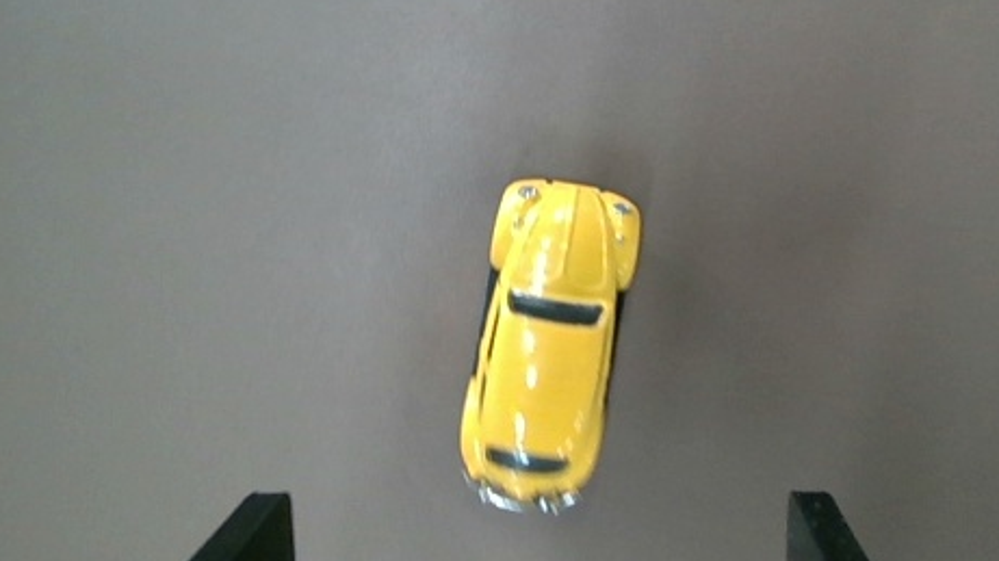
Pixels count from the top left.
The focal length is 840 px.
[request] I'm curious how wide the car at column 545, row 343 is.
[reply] 4 cm
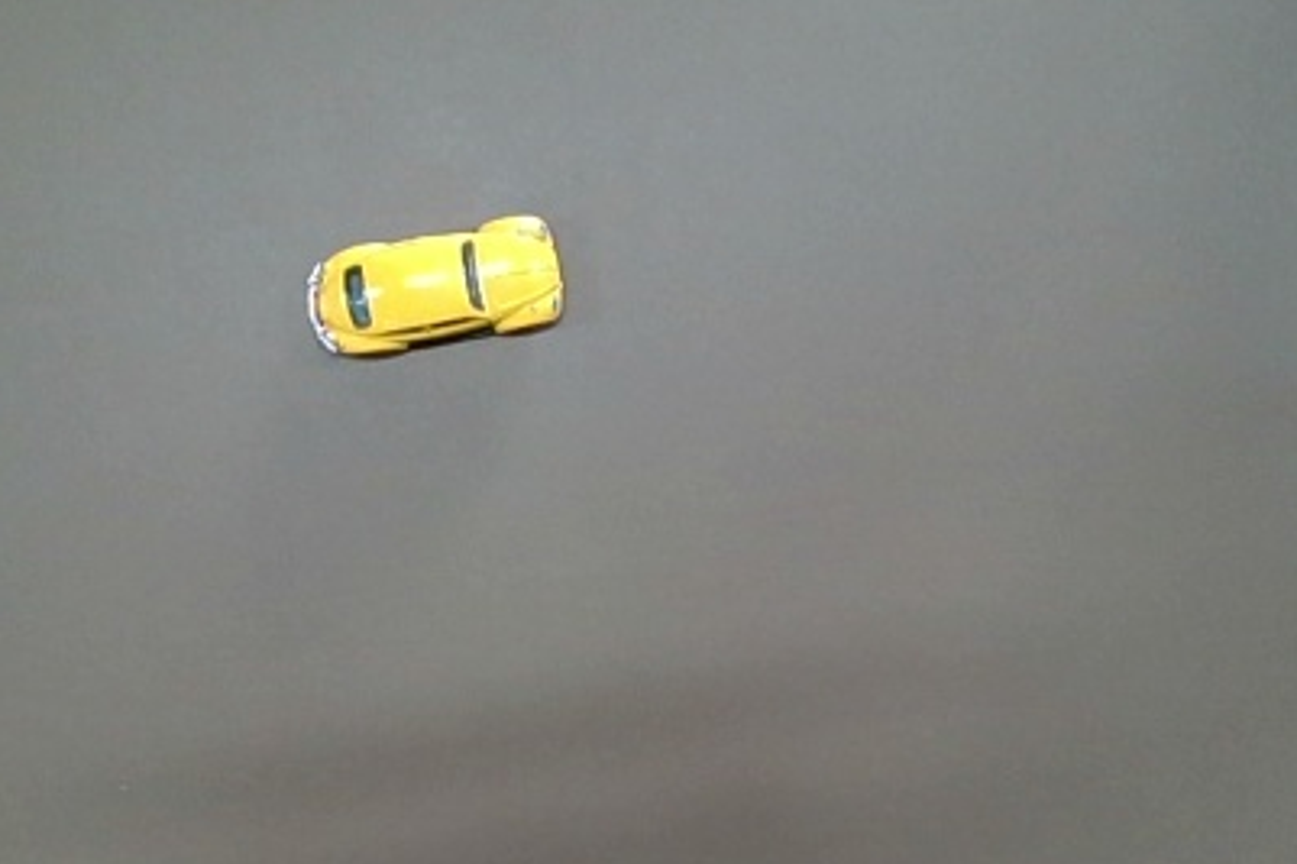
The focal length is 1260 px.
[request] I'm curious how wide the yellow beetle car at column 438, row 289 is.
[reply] 4 cm
